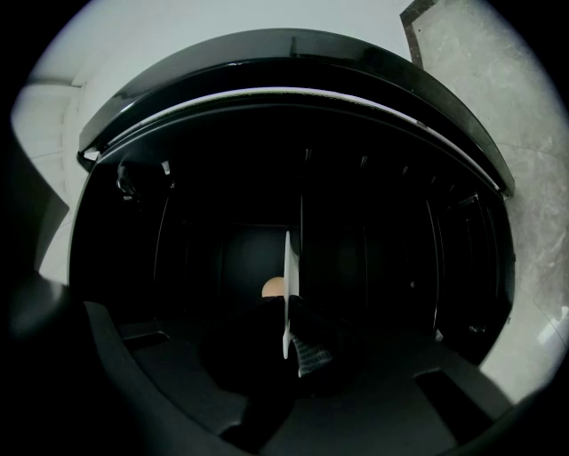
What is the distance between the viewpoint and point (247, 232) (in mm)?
389

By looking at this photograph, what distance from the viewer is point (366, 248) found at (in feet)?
1.321

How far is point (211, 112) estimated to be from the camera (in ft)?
0.296

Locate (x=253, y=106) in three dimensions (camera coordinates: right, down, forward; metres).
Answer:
(-0.028, -0.104, 0.091)

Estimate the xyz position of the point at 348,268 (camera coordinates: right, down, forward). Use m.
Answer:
(0.193, 0.129, 0.390)

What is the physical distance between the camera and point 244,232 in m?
0.389

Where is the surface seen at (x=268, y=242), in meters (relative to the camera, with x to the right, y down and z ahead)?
(-0.054, 0.044, 0.385)

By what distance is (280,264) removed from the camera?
1.230ft

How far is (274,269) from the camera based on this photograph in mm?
371

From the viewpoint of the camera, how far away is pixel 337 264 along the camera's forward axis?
39.2 cm

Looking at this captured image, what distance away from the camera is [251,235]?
15.24 inches

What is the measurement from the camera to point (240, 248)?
37.9 cm
